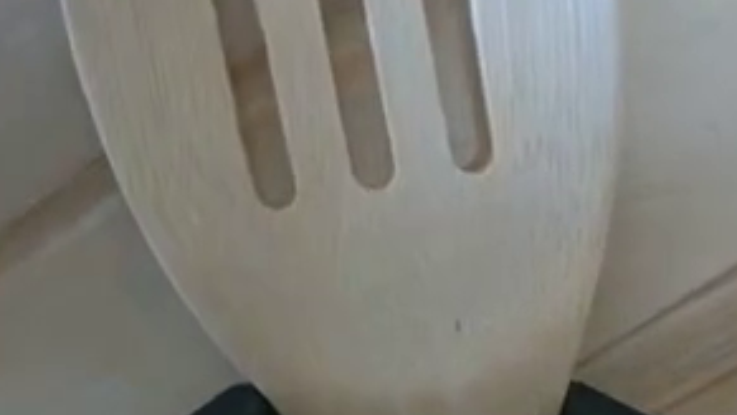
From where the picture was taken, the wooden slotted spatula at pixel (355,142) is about 9 centimeters away.
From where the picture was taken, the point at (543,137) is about 9 centimeters away.
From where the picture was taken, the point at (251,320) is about 9 centimeters away.
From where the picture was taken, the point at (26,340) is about 9 centimeters away.
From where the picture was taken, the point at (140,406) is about 9 centimeters away.
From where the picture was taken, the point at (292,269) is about 9 centimeters away.
